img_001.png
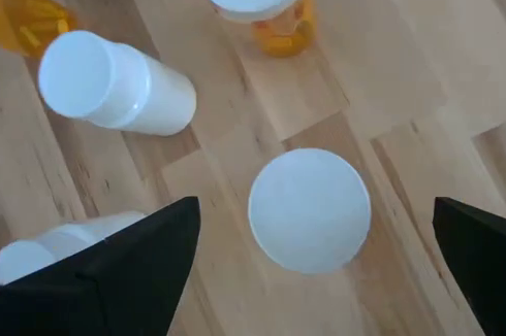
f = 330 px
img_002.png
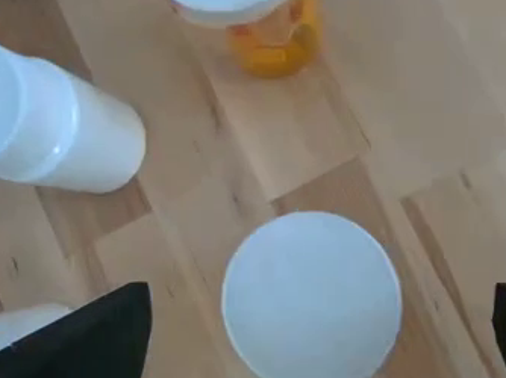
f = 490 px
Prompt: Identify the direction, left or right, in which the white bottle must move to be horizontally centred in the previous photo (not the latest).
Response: Right

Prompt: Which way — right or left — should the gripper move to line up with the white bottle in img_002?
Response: Left

